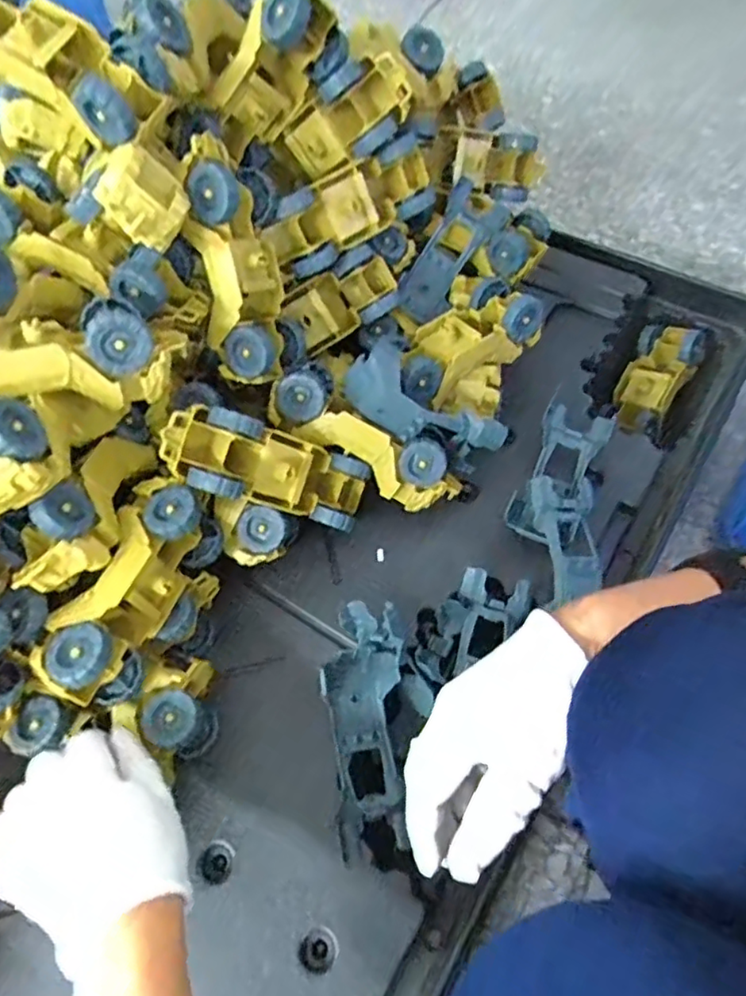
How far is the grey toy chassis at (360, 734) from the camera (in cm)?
45.7
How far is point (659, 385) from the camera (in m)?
0.645
